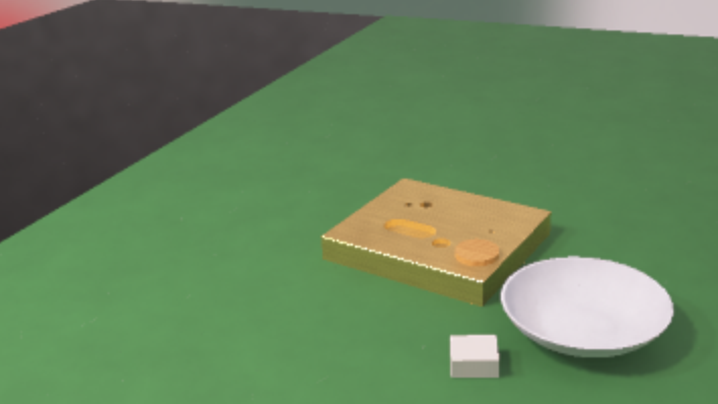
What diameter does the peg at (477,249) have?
~49 mm.

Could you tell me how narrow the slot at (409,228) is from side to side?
~33 mm.

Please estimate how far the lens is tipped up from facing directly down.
~64 degrees.

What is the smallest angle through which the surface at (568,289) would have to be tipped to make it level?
~34 degrees.

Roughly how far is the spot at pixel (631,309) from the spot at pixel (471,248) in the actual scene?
~183 mm.

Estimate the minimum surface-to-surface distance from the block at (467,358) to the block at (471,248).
~81 mm.

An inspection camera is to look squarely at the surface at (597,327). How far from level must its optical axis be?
~90 degrees.

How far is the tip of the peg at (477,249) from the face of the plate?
~7 mm.

